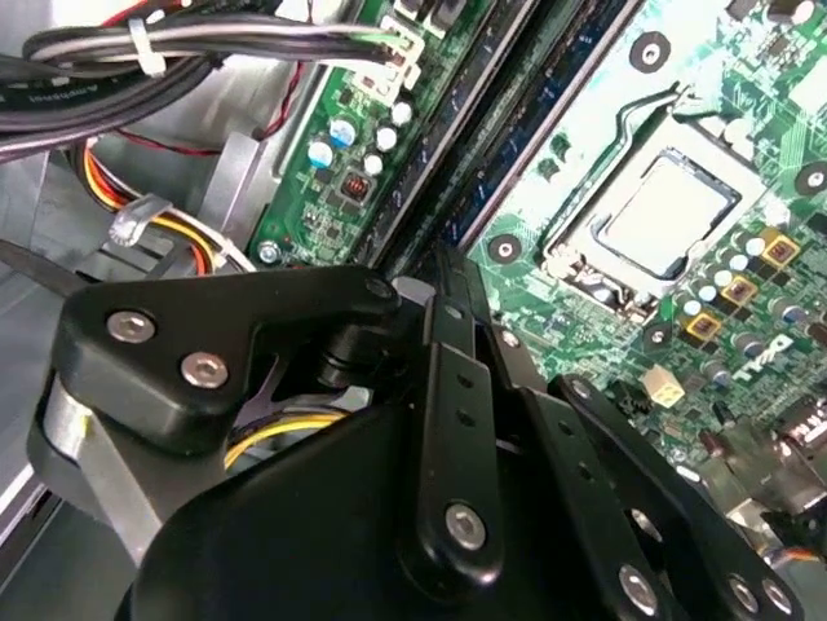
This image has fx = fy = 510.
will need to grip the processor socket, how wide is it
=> 5.6 cm
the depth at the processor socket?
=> 17.3 cm
